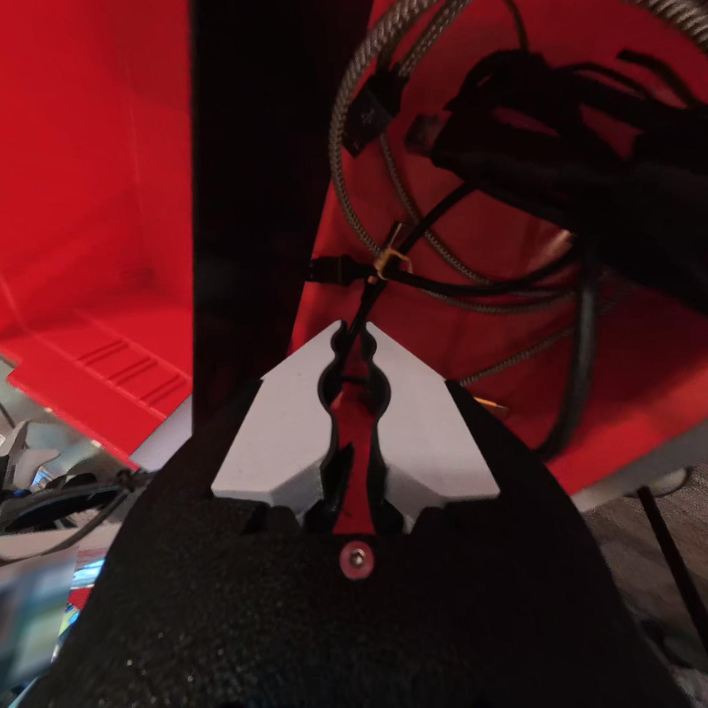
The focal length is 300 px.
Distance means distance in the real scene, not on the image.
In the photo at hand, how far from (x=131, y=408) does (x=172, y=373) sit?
0.030 m

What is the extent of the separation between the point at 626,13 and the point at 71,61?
0.219 metres

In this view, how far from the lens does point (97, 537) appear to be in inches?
11.92

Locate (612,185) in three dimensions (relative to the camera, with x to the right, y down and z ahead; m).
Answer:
(0.058, -0.038, 0.067)

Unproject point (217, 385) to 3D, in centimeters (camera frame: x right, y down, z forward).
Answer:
(-5.8, 1.4, 12.7)

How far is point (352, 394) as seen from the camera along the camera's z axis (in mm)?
198

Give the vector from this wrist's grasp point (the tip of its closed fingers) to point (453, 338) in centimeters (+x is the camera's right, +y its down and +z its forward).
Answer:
(5.1, 0.7, 0.0)

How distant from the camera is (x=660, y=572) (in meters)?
1.030

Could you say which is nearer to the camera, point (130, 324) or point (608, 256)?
point (608, 256)

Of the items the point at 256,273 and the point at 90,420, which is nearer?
the point at 256,273

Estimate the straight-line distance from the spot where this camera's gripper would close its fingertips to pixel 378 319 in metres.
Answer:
0.019

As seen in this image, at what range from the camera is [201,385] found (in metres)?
0.117

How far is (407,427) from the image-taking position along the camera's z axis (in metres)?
0.079

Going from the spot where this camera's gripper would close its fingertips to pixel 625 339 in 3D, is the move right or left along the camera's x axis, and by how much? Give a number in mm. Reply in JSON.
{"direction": "right", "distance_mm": 94}

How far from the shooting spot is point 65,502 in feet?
1.126

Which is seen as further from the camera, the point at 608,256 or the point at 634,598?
the point at 634,598

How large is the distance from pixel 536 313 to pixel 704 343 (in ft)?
0.180

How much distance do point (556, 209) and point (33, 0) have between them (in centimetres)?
21.8

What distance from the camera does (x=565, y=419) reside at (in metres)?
0.071

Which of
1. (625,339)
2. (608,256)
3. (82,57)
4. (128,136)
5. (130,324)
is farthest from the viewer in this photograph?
(130,324)

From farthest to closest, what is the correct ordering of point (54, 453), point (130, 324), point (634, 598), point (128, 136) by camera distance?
point (634, 598) → point (54, 453) → point (130, 324) → point (128, 136)

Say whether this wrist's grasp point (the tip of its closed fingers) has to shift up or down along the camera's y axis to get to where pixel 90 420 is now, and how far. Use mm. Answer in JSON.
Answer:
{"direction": "down", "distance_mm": 49}

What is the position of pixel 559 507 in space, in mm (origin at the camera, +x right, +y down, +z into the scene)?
(43, 32, 61)

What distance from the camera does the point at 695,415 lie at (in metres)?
0.084

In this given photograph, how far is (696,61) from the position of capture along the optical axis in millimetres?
82

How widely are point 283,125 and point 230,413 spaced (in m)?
0.087

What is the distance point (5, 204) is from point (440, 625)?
0.779 ft
